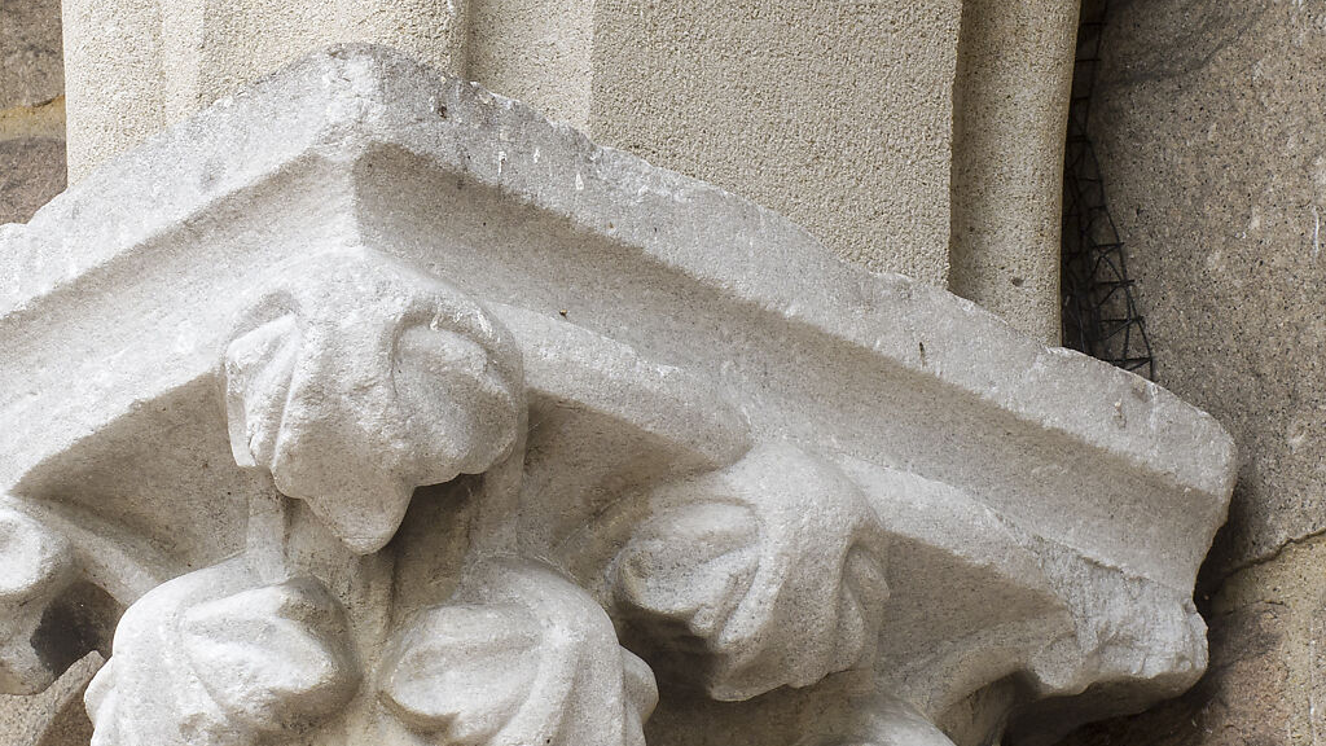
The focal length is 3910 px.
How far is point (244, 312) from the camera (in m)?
1.533
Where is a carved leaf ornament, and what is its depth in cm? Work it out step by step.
Pixel: (372, 394)
Endpoints: (232, 434), (518, 354)
Size in pixels = √((518 - 232)² + (434 - 354)²) = 297 px
Real size ≈ 11.5 cm
Depth = focal length · real size / size in pixels = 3910 · 11.5 / 297 = 151.4 cm
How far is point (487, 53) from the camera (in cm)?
166.1
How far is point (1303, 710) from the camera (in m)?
1.776
